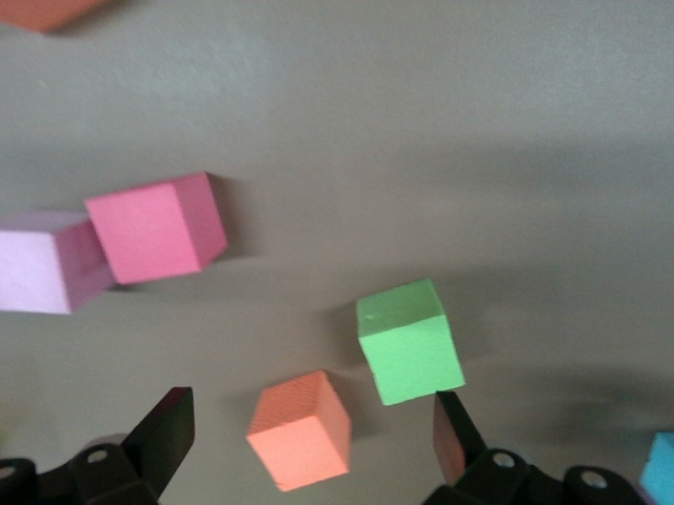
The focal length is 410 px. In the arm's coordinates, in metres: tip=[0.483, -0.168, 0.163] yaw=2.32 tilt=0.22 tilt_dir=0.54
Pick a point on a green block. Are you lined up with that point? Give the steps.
Green block: pixel (403, 325)
Where the gripper would land: (336, 270)
Gap right in the image ≈ 0.049 m
Gap up in the image ≈ -0.019 m
Image right, in the arm's axes = (cos(yaw), sin(yaw)) = (cos(2.32), sin(2.32)) = (-0.681, 0.732)
Image up, in the arm's axes = (-sin(yaw), cos(yaw)) = (-0.732, -0.681)
Move = gap right × image right + gap up × image up = 0.049 × (-0.681, 0.732) + (-0.019) × (-0.732, -0.681) = (-0.019, 0.049) m
Goal = tip + move = (0.483, -0.168) + (-0.019, 0.049) = (0.464, -0.119) m
Length of the move = √((-0.019)² + 0.049²) = 0.053 m
Lined up (within 0.02 m)? 0.053 ≥ 0.02, so no
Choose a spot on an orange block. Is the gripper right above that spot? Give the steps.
Orange block: pixel (298, 436)
Where the gripper would land: (336, 270)
Gap right in the image ≈ -0.029 m
Gap up in the image ≈ -0.115 m
Image right, in the arm's axes = (cos(yaw), sin(yaw)) = (cos(2.32), sin(2.32)) = (-0.681, 0.732)
Image up, in the arm's axes = (-sin(yaw), cos(yaw)) = (-0.732, -0.681)
Move = gap right × image right + gap up × image up = -0.029 × (-0.681, 0.732) + (-0.115) × (-0.732, -0.681) = (0.104, 0.057) m
Goal = tip + move = (0.483, -0.168) + (0.104, 0.057) = (0.587, -0.111) m
Length of the move = √(0.104² + 0.057²) = 0.119 m
Lined up (within 0.02 m)? 0.119 ≥ 0.02, so no
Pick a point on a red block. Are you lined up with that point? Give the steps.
Red block: pixel (160, 230)
Where the gripper would land: (336, 270)
Gap right in the image ≈ -0.108 m
Gap up in the image ≈ 0.048 m
Image right, in the arm's axes = (cos(yaw), sin(yaw)) = (cos(2.32), sin(2.32)) = (-0.681, 0.732)
Image up, in the arm's axes = (-sin(yaw), cos(yaw)) = (-0.732, -0.681)
Move = gap right × image right + gap up × image up = -0.108 × (-0.681, 0.732) + 0.048 × (-0.732, -0.681) = (0.038, -0.112) m
Goal = tip + move = (0.483, -0.168) + (0.038, -0.112) = (0.521, -0.280) m
Length of the move = √(0.038² + (-0.112)²) = 0.118 m
Lined up (within 0.02 m)? 0.118 ≥ 0.02, so no
